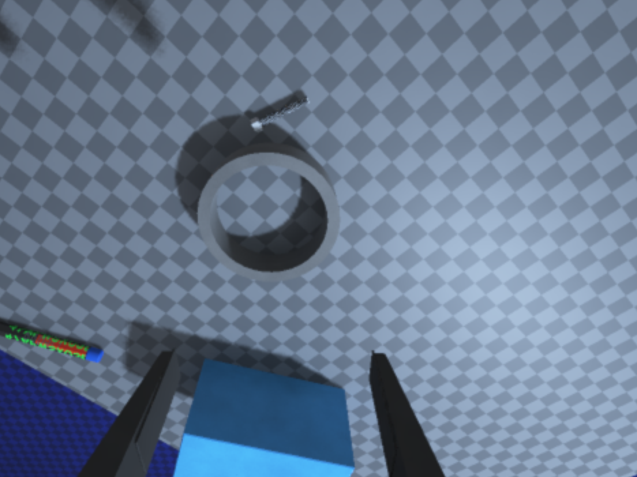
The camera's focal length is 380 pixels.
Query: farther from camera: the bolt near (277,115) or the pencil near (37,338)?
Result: The pencil
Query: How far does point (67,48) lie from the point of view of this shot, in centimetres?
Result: 20.8 centimetres
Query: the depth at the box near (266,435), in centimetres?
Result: 28.5 centimetres
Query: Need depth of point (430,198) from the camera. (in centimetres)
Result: 26.6 centimetres
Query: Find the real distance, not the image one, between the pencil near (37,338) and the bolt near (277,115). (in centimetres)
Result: 27.2 centimetres
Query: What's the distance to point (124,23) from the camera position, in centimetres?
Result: 20.4 centimetres
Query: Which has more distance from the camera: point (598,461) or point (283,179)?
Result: Point (598,461)
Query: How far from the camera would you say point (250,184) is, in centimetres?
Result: 25.4 centimetres
